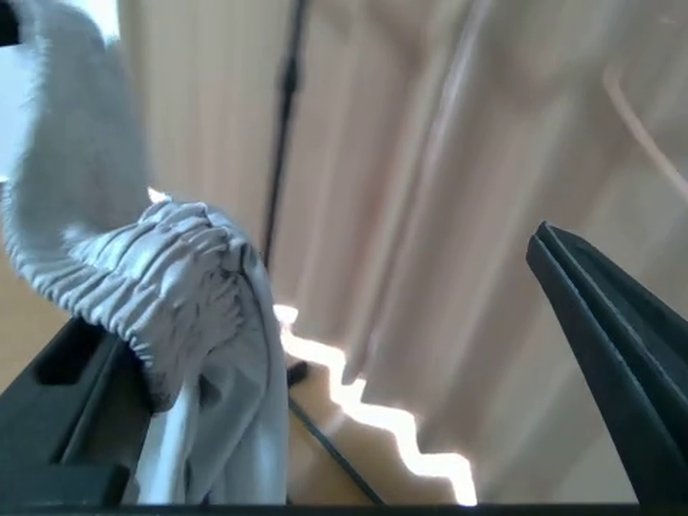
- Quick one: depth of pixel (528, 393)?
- 84.2 cm
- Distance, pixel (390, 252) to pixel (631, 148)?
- 45.2 cm
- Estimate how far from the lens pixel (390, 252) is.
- 93.5 cm
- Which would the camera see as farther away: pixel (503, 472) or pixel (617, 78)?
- Pixel (503, 472)
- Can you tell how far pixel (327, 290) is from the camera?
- 108.5 cm
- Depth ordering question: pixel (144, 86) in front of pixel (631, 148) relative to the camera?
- No
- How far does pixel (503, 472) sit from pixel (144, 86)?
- 129.8 cm
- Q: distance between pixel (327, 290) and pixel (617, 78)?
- 69.6 cm
